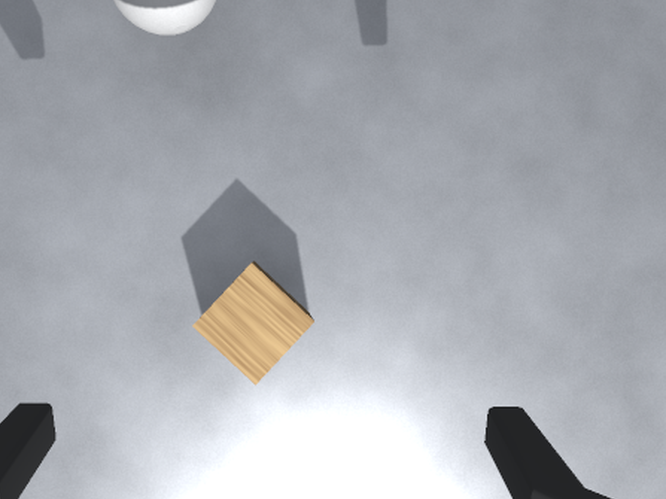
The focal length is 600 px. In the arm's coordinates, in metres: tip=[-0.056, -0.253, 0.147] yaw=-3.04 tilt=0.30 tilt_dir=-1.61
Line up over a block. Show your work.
Block: pixel (254, 322)
Where the gripper would land: (268, 361)
Gap right in the image ≈ -0.006 m
Gap up in the image ≈ 0.014 m
Image right, in the arm's axes = (cos(yaw), sin(yaw)) = (cos(-3.04), sin(-3.04)) = (-0.995, -0.101)
Image up, in the arm's axes = (-sin(yaw), cos(yaw)) = (0.101, -0.995)
Move = gap right × image right + gap up × image up = -0.006 × (-0.995, -0.101) + 0.014 × (0.101, -0.995) = (0.007, -0.013) m
New position = tip + move = (-0.056, -0.253) + (0.007, -0.013) = (-0.049, -0.266) m
Length of the move = √(0.007² + (-0.013)²) = 0.015 m
Lined up to begin with (within 0.02 m)? 0.015 < 0.02, so yes
